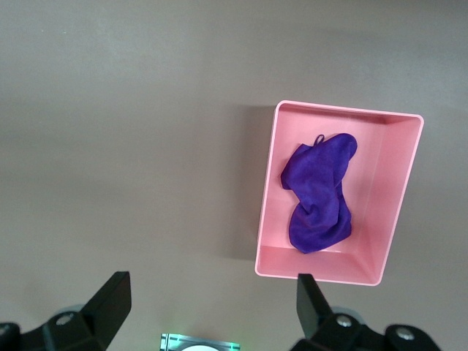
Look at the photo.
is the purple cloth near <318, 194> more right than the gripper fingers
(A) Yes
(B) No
A
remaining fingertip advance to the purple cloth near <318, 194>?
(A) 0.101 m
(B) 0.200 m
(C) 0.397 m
C
